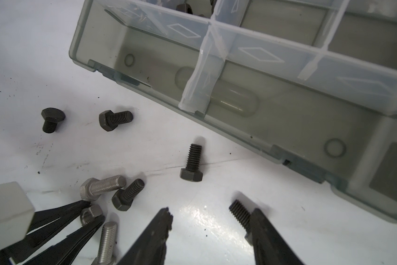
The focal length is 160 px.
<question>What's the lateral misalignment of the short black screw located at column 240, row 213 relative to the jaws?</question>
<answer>right: 3.0 centimeters</answer>
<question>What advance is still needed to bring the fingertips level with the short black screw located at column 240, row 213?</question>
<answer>3.3 centimeters</answer>
